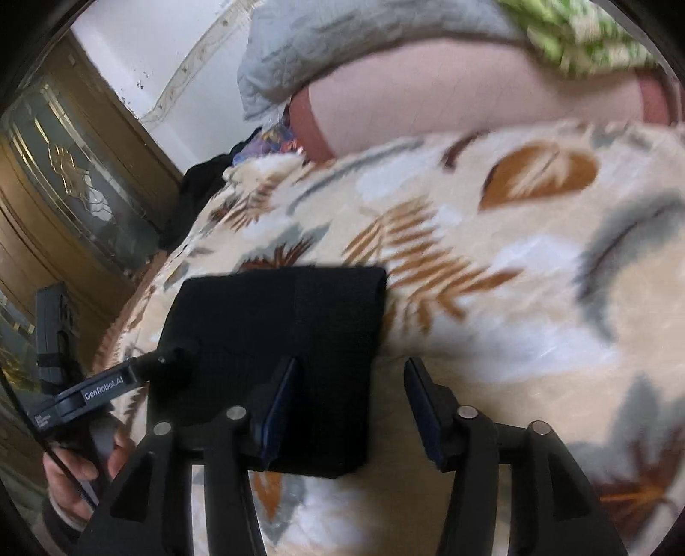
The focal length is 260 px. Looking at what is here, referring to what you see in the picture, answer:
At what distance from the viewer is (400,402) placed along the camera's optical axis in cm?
14.3

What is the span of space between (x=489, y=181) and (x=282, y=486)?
12.37 inches

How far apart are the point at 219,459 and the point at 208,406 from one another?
0.113m

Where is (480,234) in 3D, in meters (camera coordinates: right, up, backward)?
(0.104, 0.048, -0.187)

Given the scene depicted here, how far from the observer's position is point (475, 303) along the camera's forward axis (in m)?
0.156

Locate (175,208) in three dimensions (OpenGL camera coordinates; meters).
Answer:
(-0.536, 0.266, -0.654)

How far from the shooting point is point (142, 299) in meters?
0.536

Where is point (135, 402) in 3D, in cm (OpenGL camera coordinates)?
(-31.0, -15.6, -26.3)

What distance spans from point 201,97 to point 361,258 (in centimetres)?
108.4

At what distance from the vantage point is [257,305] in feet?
0.569

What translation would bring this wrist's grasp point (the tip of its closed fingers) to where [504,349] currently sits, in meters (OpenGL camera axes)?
(0.088, 0.006, 0.000)

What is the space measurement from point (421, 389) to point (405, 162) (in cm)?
31.1

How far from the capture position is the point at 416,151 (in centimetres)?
32.5

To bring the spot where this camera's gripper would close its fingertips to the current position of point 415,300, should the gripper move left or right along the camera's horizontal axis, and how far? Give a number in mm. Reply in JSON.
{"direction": "right", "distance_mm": 45}

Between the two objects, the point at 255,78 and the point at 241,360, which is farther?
the point at 255,78

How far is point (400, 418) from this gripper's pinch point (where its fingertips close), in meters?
0.045

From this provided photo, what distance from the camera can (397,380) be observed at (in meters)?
0.152

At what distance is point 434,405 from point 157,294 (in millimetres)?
448

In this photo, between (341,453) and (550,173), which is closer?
(341,453)

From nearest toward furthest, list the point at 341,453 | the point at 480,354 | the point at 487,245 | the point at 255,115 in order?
the point at 341,453 → the point at 480,354 → the point at 487,245 → the point at 255,115

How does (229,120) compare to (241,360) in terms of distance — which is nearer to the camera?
(241,360)

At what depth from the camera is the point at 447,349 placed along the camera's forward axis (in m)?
0.148

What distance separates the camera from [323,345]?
0.142 meters

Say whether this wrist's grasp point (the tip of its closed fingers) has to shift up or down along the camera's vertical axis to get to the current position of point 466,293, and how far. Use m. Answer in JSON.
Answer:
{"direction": "up", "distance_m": 0.038}

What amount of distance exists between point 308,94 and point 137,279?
1.070m

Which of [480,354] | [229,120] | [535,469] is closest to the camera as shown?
[535,469]

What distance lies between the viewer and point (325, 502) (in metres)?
0.121
